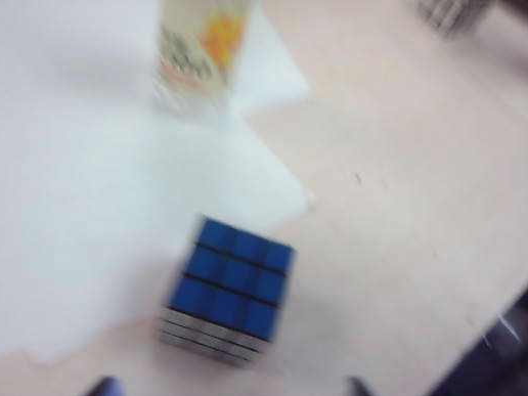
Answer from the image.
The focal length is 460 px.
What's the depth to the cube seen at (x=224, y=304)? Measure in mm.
234 millimetres.

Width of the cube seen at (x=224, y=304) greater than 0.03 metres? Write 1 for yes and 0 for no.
1

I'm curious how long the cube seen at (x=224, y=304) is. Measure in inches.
3.0 inches.

